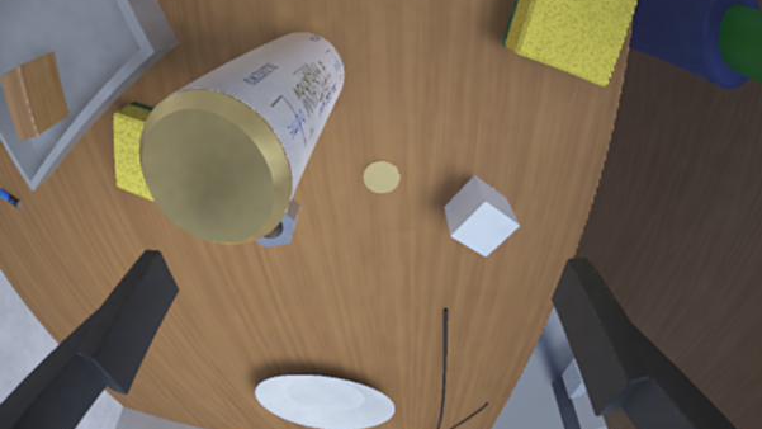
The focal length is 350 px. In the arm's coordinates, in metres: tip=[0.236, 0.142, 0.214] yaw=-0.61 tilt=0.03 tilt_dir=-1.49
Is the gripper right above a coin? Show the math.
Coin: at (381, 177)
Where the gripper would land: (375, 98)
Offset right in the picture ≈ 0.002 m
Offset up in the picture ≈ -0.056 m
Picture right, in the arm's axes = (cos(yaw), sin(yaw)) = (cos(-0.61), sin(-0.61)) = (0.820, -0.573)
Picture up, in the arm's axes = (-sin(yaw), cos(yaw)) = (0.573, 0.820)
Move = offset right × picture right + offset up × picture up = 0.002 × (0.820, -0.573) + (-0.056) × (0.573, 0.820) = (-0.030, -0.047) m
Target = tip + move = (0.236, 0.142) + (-0.030, -0.047) = (0.206, 0.095) m
Length of the move = √((-0.030)² + (-0.047)²) = 0.056 m
Lined up (within 0.02 m)? 0.056 ≥ 0.02, so no
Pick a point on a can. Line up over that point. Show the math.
Can: at (241, 138)
Where the gripper would land: (375, 98)
Offset right in the picture ≈ -0.030 m
Offset up in the picture ≈ 0.031 m, ignoring height (the point only appears below the landing spot because of the viewpoint)
Picture right, in the arm's axes = (cos(yaw), sin(yaw)) = (cos(-0.61), sin(-0.61)) = (0.820, -0.573)
Picture up, in the arm's axes = (-sin(yaw), cos(yaw)) = (0.573, 0.820)
Move = offset right × picture right + offset up × picture up = -0.030 × (0.820, -0.573) + 0.031 × (0.573, 0.820) = (-0.007, 0.043) m
Target = tip + move = (0.236, 0.142) + (-0.007, 0.043) = (0.229, 0.185) m
Length of the move = √((-0.007)² + 0.043²) = 0.044 m
Lined up before the move (within 0.02 m)? 0.044 ≥ 0.02, so no
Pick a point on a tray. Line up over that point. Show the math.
Tray: at (79, 23)
Where the gripper would land: (375, 98)
Offset right in the picture ≈ -0.226 m
Offset up in the picture ≈ 0.084 m
Picture right, in the arm's axes = (cos(yaw), sin(yaw)) = (cos(-0.61), sin(-0.61)) = (0.820, -0.573)
Picture up, in the arm's axes = (-sin(yaw), cos(yaw)) = (0.573, 0.820)
Move = offset right × picture right + offset up × picture up = -0.226 × (0.820, -0.573) + 0.084 × (0.573, 0.820) = (-0.137, 0.198) m
Target = tip + move = (0.236, 0.142) + (-0.137, 0.198) = (0.099, 0.340) m
Length of the move = √((-0.137)² + 0.198²) = 0.241 m
Lined up before the move (within 0.02 m)? 0.241 ≥ 0.02, so no
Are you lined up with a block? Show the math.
Block: at (37, 95)
Where the gripper would land: (375, 98)
Offset right in the picture ≈ -0.265 m
Offset up in the picture ≈ 0.042 m
Picture right, in the arm's axes = (cos(yaw), sin(yaw)) = (cos(-0.61), sin(-0.61)) = (0.820, -0.573)
Picture up, in the arm's axes = (-sin(yaw), cos(yaw)) = (0.573, 0.820)
Move = offset right × picture right + offset up × picture up = -0.265 × (0.820, -0.573) + 0.042 × (0.573, 0.820) = (-0.193, 0.186) m
Target = tip + move = (0.236, 0.142) + (-0.193, 0.186) = (0.043, 0.328) m
Length of the move = √((-0.193)² + 0.186²) = 0.268 m
Lined up (within 0.02 m)? 0.268 ≥ 0.02, so no
